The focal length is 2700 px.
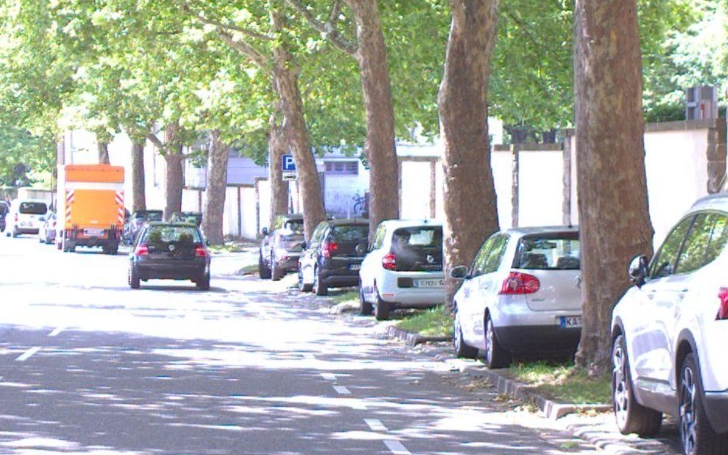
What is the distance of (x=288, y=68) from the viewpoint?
62.6 meters

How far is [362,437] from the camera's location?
61.4 ft

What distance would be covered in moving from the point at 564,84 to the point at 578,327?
2441cm

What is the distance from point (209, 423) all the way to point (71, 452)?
98.7 inches

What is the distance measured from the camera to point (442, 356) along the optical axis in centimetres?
2955

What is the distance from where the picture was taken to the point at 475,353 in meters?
29.5

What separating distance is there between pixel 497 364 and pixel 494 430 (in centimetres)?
795

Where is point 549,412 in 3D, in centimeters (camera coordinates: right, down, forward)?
(147, 146, 2138)

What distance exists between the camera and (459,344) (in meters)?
31.4

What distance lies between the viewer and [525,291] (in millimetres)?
26675

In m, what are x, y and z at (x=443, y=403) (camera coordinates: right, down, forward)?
(0.65, 1.44, 22.17)

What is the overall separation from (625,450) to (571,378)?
16.4 ft

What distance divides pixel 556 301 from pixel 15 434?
9.73 m

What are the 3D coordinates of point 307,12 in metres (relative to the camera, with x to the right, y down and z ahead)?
(-1.22, -4.62, 58.46)

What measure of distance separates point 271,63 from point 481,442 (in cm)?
4476

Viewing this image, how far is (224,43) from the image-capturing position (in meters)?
66.9

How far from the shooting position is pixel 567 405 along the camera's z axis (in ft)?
71.2

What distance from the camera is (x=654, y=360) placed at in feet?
61.8
